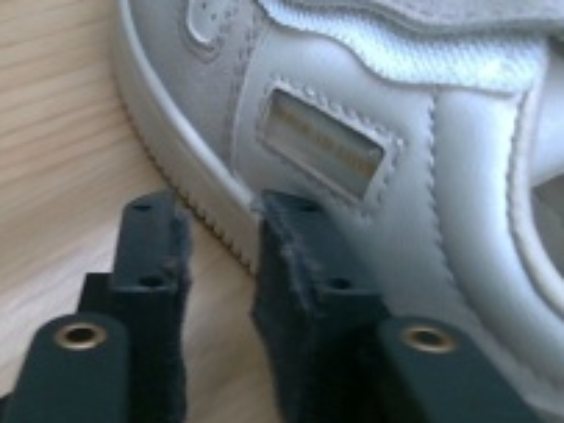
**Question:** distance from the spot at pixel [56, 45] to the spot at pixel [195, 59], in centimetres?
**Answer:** approx 5 centimetres

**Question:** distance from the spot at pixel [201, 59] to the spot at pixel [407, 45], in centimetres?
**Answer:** approx 4 centimetres

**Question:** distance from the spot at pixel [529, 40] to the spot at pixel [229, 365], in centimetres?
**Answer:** approx 7 centimetres

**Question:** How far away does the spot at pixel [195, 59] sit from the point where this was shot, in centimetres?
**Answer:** About 12 centimetres.

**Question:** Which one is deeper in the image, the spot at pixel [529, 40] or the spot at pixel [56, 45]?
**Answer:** I'd go with the spot at pixel [56, 45].

